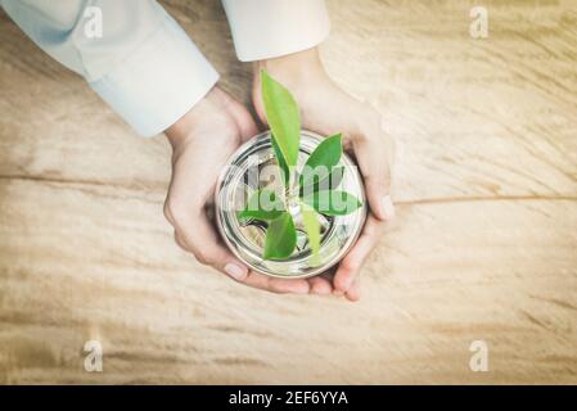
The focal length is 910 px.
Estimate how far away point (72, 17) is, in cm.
61.6
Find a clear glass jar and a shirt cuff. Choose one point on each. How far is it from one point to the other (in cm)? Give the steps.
Clear glass jar: pixel (256, 230), depth ≈ 59.4 cm
Shirt cuff: pixel (157, 81), depth ≈ 63.9 cm
Gap across the image ≈ 12.6 cm
Depth gap = 63.9 - 59.4 = 4.5 cm
Total distance = sqrt(gap across the image^2 + depth gap^2) = sqrt(12.6^2 + 4.5^2) = 13.4 cm
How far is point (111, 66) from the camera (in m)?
0.63
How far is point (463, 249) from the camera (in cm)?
69.8
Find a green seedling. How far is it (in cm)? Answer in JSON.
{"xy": [300, 183], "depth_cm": 54.6}
